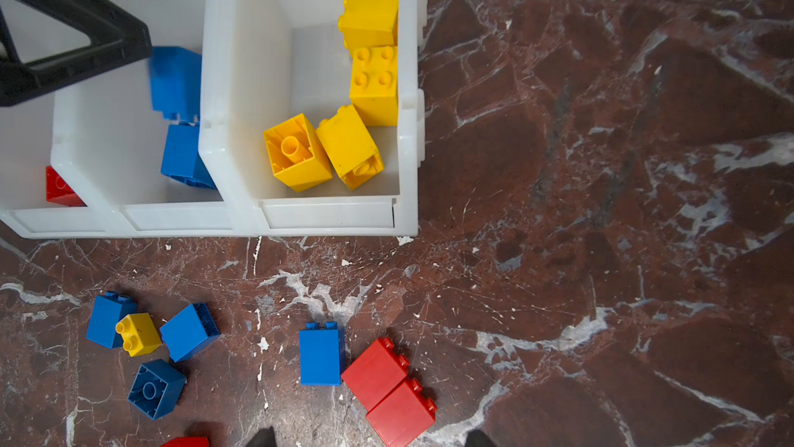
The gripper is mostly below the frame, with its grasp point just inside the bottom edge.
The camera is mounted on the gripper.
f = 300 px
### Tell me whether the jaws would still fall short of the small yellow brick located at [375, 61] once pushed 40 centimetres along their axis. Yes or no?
No

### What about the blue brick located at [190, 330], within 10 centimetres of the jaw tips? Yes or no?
No

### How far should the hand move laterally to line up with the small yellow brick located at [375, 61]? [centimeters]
0.3 centimetres to the right

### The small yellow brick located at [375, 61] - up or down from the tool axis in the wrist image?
Up

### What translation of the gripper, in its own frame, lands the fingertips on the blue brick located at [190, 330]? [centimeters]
15.0 centimetres to the left / 6.8 centimetres down / 14.1 centimetres forward

